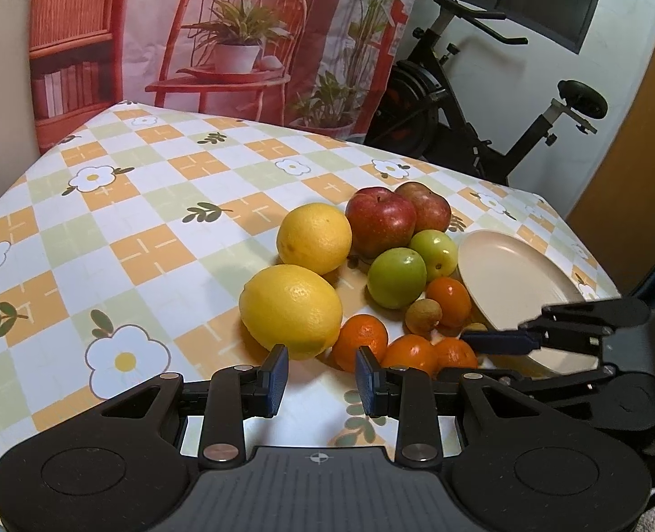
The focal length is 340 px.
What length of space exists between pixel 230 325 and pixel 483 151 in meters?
1.12

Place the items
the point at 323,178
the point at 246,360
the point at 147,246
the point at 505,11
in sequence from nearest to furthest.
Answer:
the point at 246,360 → the point at 147,246 → the point at 323,178 → the point at 505,11

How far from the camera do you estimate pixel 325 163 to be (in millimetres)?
435

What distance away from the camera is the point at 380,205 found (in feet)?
0.90

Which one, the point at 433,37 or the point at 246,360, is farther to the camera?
the point at 433,37

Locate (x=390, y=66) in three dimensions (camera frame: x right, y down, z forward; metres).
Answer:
(0.262, -0.817, 1.190)

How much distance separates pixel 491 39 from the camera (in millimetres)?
1164

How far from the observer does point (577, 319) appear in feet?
0.61

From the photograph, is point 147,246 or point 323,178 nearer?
point 147,246

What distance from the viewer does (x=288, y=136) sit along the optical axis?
476 mm

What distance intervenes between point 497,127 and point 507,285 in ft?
4.33

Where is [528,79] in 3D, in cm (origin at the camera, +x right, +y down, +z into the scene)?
(89.0, -82.9, 112.7)

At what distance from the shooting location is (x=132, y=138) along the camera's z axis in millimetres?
373

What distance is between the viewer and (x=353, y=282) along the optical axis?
282 millimetres

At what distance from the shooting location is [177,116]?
454mm

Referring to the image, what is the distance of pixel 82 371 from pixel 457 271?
307mm

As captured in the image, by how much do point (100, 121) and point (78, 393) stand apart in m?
0.43

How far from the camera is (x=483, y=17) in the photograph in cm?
80.9

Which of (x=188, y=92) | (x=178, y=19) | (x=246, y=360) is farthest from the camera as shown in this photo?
(x=188, y=92)

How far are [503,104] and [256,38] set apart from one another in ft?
3.66

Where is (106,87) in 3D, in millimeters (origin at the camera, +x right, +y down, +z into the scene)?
(-485, -400, 550)

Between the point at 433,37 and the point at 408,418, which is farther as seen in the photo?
the point at 433,37

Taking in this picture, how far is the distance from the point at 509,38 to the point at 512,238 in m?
1.37
